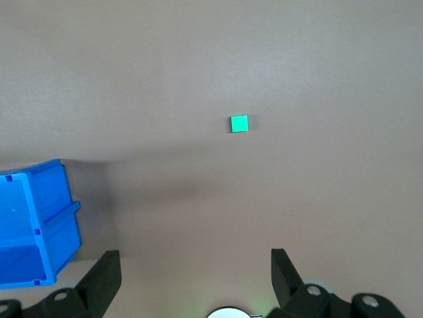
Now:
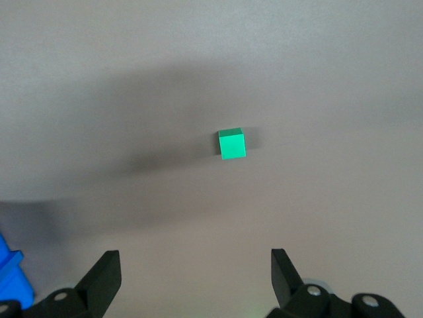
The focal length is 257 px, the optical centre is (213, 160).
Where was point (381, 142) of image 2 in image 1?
[340, 130]
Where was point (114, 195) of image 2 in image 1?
[155, 159]
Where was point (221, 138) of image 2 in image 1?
[232, 117]
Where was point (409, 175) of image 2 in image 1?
[362, 156]
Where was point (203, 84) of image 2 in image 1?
[223, 85]
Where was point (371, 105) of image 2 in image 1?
[330, 103]
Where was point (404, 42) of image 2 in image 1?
[347, 65]
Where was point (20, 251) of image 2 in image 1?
[79, 201]
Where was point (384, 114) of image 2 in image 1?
[340, 110]
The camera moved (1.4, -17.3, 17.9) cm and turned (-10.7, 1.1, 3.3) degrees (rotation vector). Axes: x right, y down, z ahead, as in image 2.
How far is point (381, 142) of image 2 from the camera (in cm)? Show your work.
Match in image 1: (340, 130)
Lens distortion: small
With the camera's turn undone = (340, 130) rotated by (10.7, -1.1, -3.3) degrees = (336, 73)
Parallax in y = 73 − 142 = -69 px
Pixels from centre = 73 − 160 = -87 px
Depth = (focal length × move down − pixels from centre × move ahead) / parallax = (257 × (-17.3) − (-87) × 17.9) / (-69) = (-4446.1 − (-1557.3)) / (-69) = -2888.8 / (-69) = 41.9 cm
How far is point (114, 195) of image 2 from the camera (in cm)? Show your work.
Match in image 1: (155, 159)
Lens distortion: small
With the camera's turn undone = (155, 159) rotated by (10.7, -1.1, -3.3) degrees = (147, 114)
Parallax in y = 114 − 195 = -81 px
Pixels from centre = 114 − 160 = -46 px
Depth = (focal length × move down − pixels from centre × move ahead) / parallax = (257 × (-17.3) − (-46) × 17.9) / (-81) = (-4446.1 − (-823.4)) / (-81) = -3622.7 / (-81) = 44.7 cm
